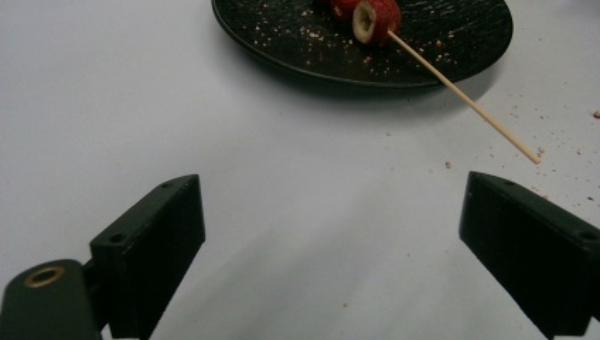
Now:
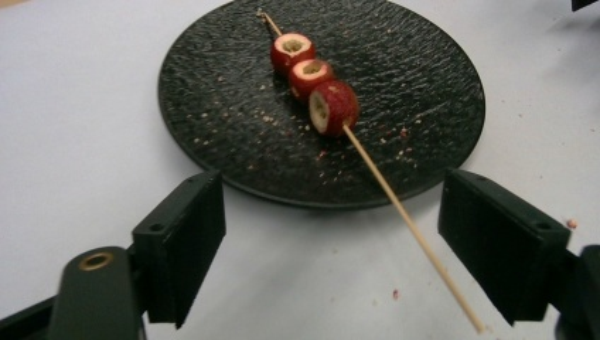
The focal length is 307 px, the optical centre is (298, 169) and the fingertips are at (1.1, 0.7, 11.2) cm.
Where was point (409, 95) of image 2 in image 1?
[439, 19]
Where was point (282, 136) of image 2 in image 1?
[329, 47]
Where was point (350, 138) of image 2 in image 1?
[394, 42]
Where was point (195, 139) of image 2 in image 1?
[255, 41]
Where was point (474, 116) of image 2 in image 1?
[503, 28]
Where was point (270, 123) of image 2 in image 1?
[317, 39]
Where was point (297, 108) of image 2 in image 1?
[339, 29]
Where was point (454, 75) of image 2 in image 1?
[480, 1]
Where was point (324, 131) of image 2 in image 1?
[369, 39]
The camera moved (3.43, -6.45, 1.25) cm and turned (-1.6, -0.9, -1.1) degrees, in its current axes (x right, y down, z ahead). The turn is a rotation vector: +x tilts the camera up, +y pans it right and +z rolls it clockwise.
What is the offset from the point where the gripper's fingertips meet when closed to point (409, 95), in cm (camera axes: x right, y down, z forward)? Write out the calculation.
In image 1: (439, 19)
Lens distortion: small
With the camera's turn undone = (439, 19) rotated by (1.6, 0.9, 1.1) degrees = (450, 10)
Parallax in y = 10 - 95 = -85 px
Pixels from centre = 10 - 169 = -159 px
Depth = (focal length * move down - pixels from centre * move ahead) / parallax = (307 * (-6.45) - (-159) * 1.25) / (-85) = (-1980.15 - (-198.75)) / (-85) = -1781.4 / (-85) = 21.0 cm
Right of the camera = (x - centre x) * depth / focal length = (409 - 298) * 21.0 / 307 = 7.6 cm
Down from the camera = (y - centre y) * depth / focal length = (95 - 169) * 21.0 / 307 = -5.1 cm
From the fingertips = (right, down, depth) - fingertips = (7.6, -5.1, 21.0) - (1.1, 0.7, 11.2) = (6.5, -5.8, 9.8) cm
Is that point where the fingertips would close? no
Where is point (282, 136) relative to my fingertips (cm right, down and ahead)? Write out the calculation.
In image 1: (329, 47)
Lens distortion: small
With the camera's turn undone = (329, 47) rotated by (1.6, 0.9, 1.1) degrees = (337, 37)
Parallax in y = 37 - 136 = -99 px
Pixels from centre = 37 - 169 = -132 px
Depth = (focal length * move down - pixels from centre * move ahead) / parallax = (307 * (-6.45) - (-132) * 1.25) / (-99) = (-1980.15 - (-165)) / (-99) = -1815.15 / (-99) = 18.3 cm
Right of the camera = (x - centre x) * depth / focal length = (282 - 298) * 18.3 / 307 = -1.0 cm
Down from the camera = (y - centre y) * depth / focal length = (136 - 169) * 18.3 / 307 = -2.0 cm
From the fingertips = (right, down, depth) - fingertips = (-1.0, -2.0, 18.3) - (1.1, 0.7, 11.2) = (-2.1, -2.7, 7.1) cm
Is that point where the fingertips would close? no
